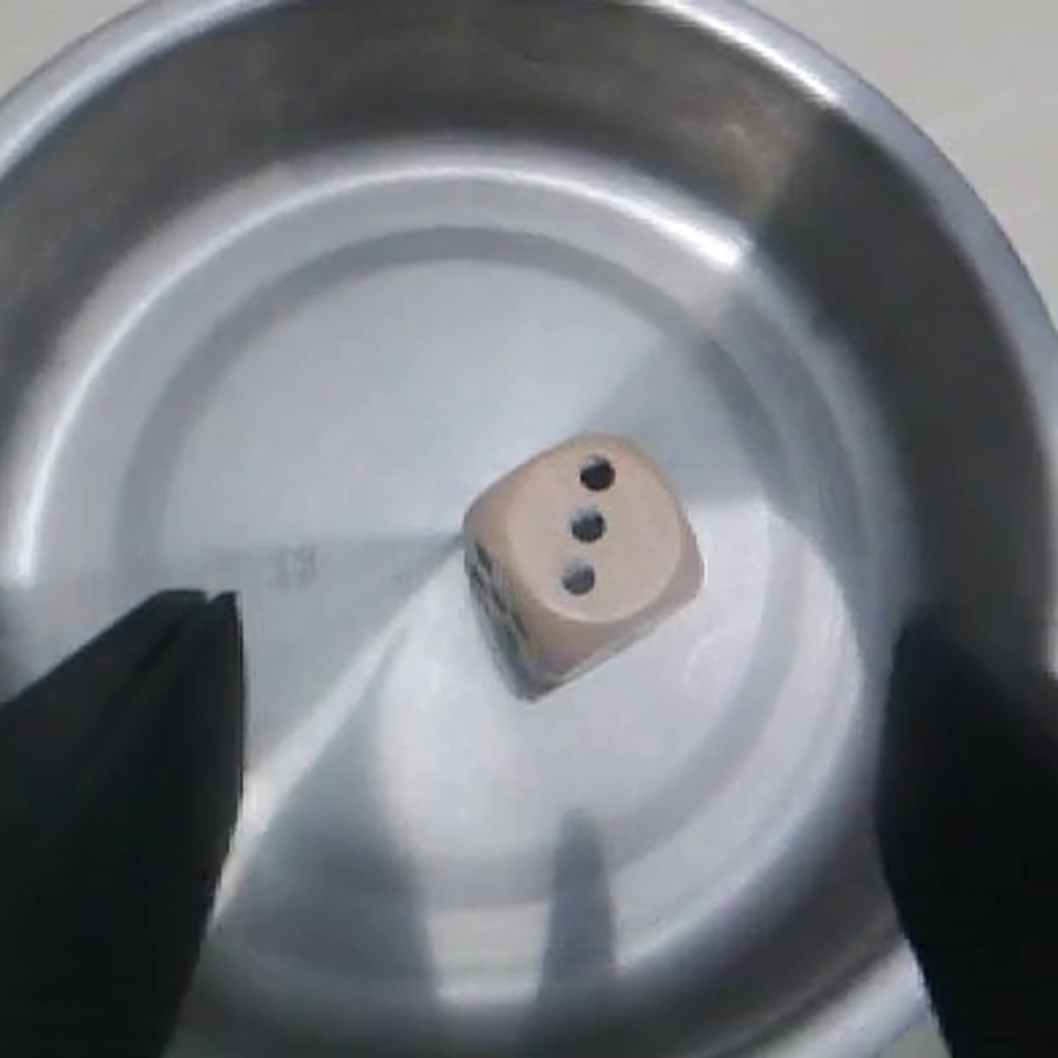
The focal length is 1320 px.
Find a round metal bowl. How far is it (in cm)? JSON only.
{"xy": [376, 219], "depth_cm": 24.6}
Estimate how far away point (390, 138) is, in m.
0.24
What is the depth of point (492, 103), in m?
0.24
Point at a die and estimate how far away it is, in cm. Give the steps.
Pixel: (578, 543)
Opposite edges: (481, 609), (676, 498)
Size in the image = √((676 - 481)² + (609 - 498)²) = 224 px
Physical size ≈ 3.7 cm
Depth = focal length · physical size / size in the image = 1320 · 3.7 / 224 = 21.8 cm
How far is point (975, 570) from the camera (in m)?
0.21
